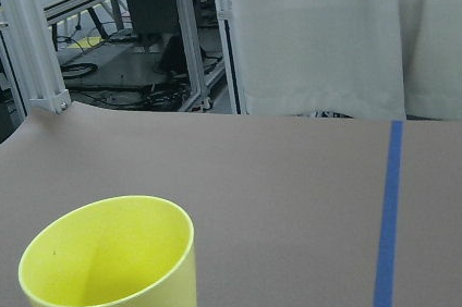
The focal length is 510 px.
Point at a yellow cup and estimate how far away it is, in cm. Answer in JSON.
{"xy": [108, 274], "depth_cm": 27.0}
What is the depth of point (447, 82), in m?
1.009
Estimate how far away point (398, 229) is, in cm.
35.4
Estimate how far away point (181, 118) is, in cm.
57.5
